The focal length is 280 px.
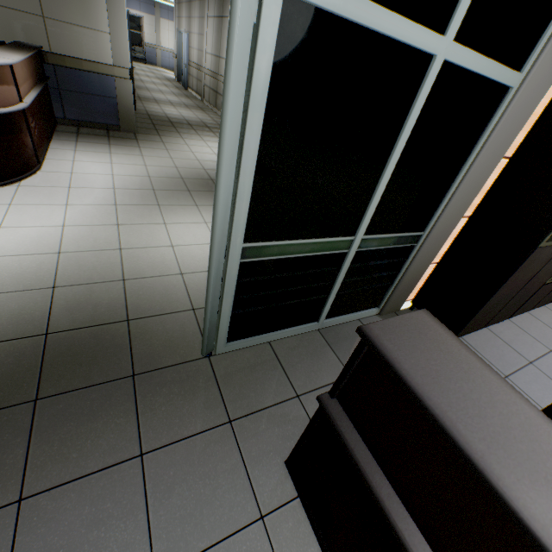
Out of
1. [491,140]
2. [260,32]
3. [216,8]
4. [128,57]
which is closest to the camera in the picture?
[260,32]

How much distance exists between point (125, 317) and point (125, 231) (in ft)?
4.32

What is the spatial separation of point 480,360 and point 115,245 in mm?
3082

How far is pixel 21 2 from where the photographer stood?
14.2 ft

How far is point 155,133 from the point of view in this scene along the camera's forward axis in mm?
6320

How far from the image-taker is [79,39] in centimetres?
482

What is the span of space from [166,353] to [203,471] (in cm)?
82

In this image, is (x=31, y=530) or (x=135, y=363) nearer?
(x=31, y=530)

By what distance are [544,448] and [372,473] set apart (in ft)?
1.61

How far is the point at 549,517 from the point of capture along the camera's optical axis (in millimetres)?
548

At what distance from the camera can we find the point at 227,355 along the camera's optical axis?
82.3 inches

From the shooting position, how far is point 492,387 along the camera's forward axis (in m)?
0.79

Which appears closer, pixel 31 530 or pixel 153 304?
pixel 31 530

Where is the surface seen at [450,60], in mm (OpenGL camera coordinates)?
(871, 1074, -1377)

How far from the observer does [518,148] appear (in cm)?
205

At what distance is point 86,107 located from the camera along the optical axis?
17.7 ft

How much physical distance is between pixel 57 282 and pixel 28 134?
2.62 metres

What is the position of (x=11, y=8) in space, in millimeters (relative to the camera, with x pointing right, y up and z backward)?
(-4131, 4184, -4312)

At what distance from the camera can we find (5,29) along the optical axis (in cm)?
442

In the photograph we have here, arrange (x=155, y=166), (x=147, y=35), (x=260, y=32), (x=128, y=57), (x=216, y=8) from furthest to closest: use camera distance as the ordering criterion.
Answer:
(x=147, y=35)
(x=216, y=8)
(x=128, y=57)
(x=155, y=166)
(x=260, y=32)

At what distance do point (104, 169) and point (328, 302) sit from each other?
159 inches

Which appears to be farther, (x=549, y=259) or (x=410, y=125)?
(x=549, y=259)

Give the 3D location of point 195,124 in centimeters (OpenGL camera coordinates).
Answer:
(-229, 430, -784)
